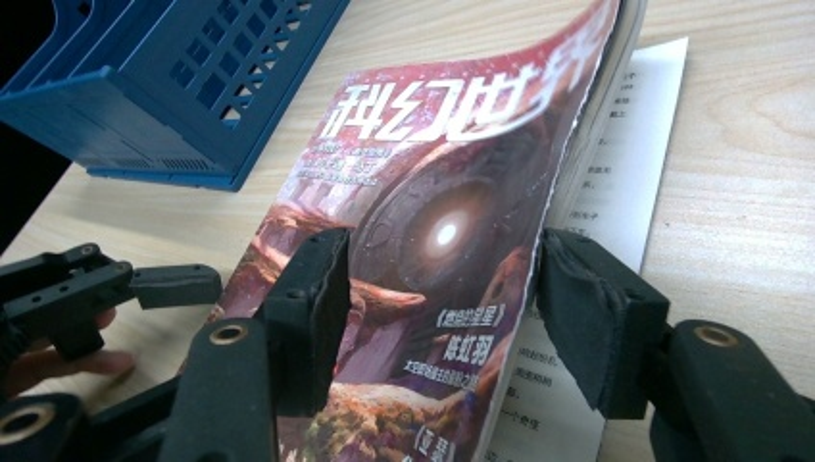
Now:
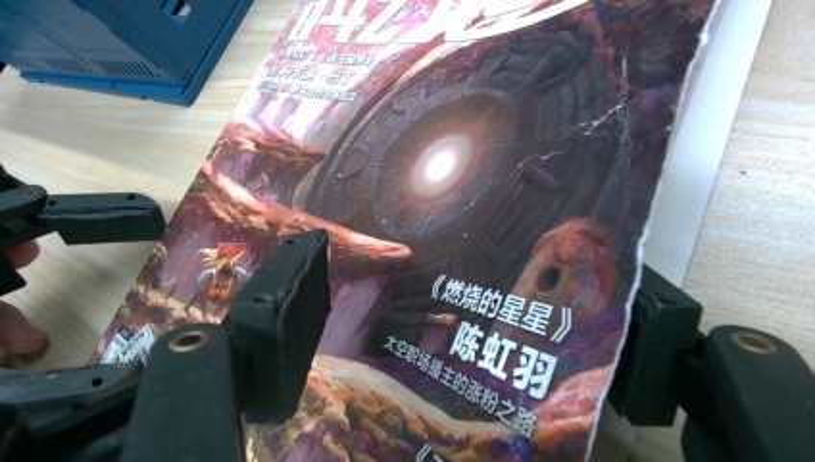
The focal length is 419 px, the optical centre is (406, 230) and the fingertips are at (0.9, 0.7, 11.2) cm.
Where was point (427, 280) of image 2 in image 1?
[434, 315]
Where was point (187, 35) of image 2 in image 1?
[238, 136]
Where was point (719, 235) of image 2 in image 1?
[655, 271]
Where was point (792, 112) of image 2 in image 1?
[696, 180]
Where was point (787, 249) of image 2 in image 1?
[701, 278]
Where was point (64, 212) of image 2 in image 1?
[146, 282]
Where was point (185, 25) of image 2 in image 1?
[237, 129]
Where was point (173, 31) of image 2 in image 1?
[228, 134]
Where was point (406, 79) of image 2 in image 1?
[418, 169]
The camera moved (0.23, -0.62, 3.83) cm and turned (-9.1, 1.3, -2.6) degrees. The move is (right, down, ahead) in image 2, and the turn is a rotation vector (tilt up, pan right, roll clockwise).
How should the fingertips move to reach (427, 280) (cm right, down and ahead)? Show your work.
In image 1: (434, 315)
Lens distortion: small
With the camera's turn undone = (434, 315) rotated by (9.1, -1.3, 2.6) degrees = (422, 248)
Shift in y = 248 − 280 = -32 px
Pixels from centre = 248 − 230 = 18 px
Depth = (focal length × move down − pixels from centre × move ahead) / shift = (419 × (-0.62) − 18 × 3.83) / (-32) = (-259.78 − 68.94) / (-32) = -328.72 / (-32) = 10.3 cm
Right of the camera = (x − centre x) × depth / focal length = (427 − 406) × 10.3 / 419 = 0.5 cm
Down from the camera = (y − centre y) × depth / focal length = (280 − 230) × 10.3 / 419 = 1.2 cm
From the fingertips = (right, down, depth) − fingertips = (0.5, 1.2, 10.3) − (0.9, 0.7, 11.2) = (-0.4, 0.5, -0.9) cm
Between the fingers? yes
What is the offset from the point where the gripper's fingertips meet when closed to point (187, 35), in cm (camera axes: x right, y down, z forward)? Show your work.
In image 1: (238, 136)
Lens distortion: small
With the camera's turn undone = (238, 136) rotated by (9.1, -1.3, 2.6) degrees = (224, 53)
Shift in x = 224 − 187 = 37 px
Pixels from centre = 224 − 406 = -182 px
Depth = (focal length × move right − pixels from centre × move ahead) / shift = (419 × 0.23 − (-182) × 3.83) / 37 = (96.37 − (-697.06)) / 37 = 793.43 / 37 = 21.4 cm
Right of the camera = (x − centre x) × depth / focal length = (187 − 406) × 21.4 / 419 = -11.2 cm
Down from the camera = (y − centre y) × depth / focal length = (35 − 230) × 21.4 / 419 = -10.0 cm
From the fingertips = (right, down, depth) − fingertips = (-11.2, -10.0, 21.4) − (0.9, 0.7, 11.2) = (-12.1, -10.7, 10.2) cm
Between the fingers? no
